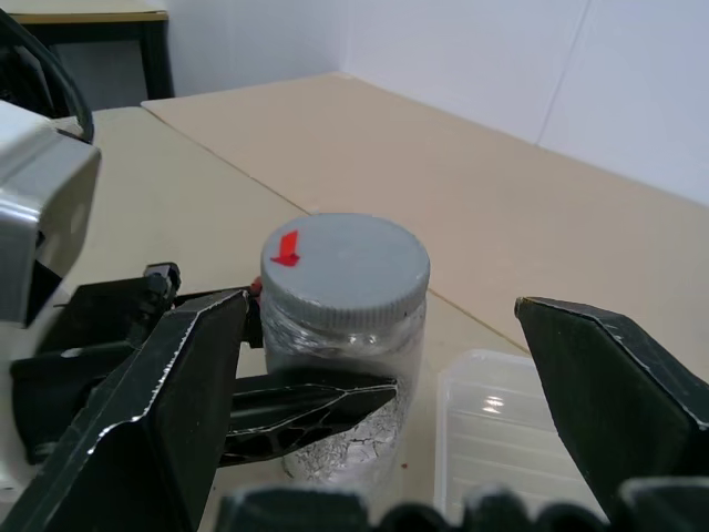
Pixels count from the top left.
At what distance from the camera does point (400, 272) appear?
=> Approximately 121 mm.
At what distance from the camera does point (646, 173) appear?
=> Approximately 521 mm.
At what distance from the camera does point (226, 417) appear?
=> Approximately 84 mm.
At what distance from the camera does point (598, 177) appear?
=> Approximately 541 mm.
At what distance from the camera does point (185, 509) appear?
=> Approximately 64 mm.
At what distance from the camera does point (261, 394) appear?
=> Approximately 120 mm.
